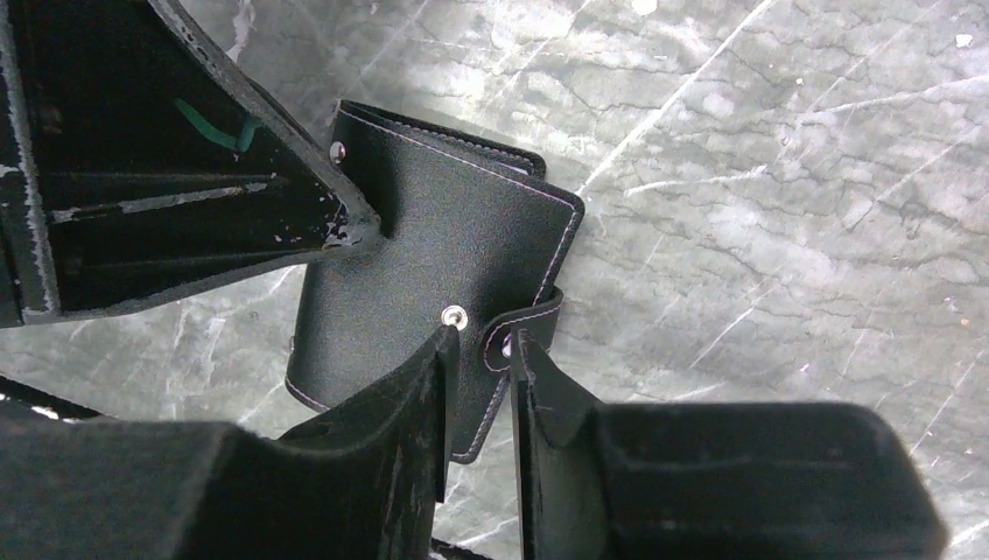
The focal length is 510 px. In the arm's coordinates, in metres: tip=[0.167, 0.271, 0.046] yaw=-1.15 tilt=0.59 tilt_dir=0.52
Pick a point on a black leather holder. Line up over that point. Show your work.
Black leather holder: pixel (409, 250)
Spot straight below the gripper: (490, 319)
Gap right in the image ≈ -0.026 m
Gap up in the image ≈ 0.023 m
Image right, in the arm's axes = (cos(yaw), sin(yaw)) = (cos(-1.15), sin(-1.15)) = (0.408, -0.913)
Image up, in the arm's axes = (-sin(yaw), cos(yaw)) = (0.913, 0.408)
Move = gap right * image right + gap up * image up = -0.026 * (0.408, -0.913) + 0.023 * (0.913, 0.408) = (0.010, 0.033) m
Goal = tip + move = (0.167, 0.271) + (0.010, 0.033) = (0.177, 0.304) m
Distance to move = sqrt(0.010^2 + 0.033^2) = 0.034 m
Lined up to begin with (within 0.02 m)? 0.034 >= 0.02, so no
